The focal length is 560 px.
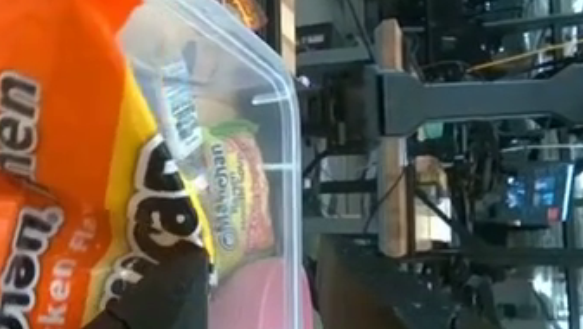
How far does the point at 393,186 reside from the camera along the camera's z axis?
188.5 cm

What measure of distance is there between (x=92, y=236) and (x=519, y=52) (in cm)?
507.1

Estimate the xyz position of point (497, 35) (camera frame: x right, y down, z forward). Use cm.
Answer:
(164.7, -104.8, 478.4)

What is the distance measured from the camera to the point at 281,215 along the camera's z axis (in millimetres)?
294

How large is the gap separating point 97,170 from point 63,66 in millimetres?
21

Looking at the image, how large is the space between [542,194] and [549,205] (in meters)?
0.067

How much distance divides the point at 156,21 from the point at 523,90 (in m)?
0.527

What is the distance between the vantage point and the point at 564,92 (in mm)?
638

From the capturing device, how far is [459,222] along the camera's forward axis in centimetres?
230.0

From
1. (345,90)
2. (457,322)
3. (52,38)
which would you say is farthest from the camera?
(345,90)

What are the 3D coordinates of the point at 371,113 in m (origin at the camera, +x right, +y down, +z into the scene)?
(0.078, -0.052, 0.580)

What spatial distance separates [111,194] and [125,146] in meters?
0.010

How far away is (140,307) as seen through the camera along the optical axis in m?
0.073

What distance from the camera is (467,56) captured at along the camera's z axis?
15.944ft

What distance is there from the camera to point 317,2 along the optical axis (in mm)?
4348

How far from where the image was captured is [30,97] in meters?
0.101

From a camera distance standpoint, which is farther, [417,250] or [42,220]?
[417,250]

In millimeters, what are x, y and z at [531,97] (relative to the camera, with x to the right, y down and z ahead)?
(253, -71, 632)

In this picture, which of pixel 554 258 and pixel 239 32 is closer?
pixel 239 32

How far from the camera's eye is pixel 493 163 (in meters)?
2.346

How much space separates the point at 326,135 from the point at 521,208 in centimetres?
306.4

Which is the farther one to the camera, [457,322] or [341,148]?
[341,148]

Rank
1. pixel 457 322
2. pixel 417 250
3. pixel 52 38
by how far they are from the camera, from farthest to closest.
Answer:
pixel 417 250 > pixel 52 38 > pixel 457 322
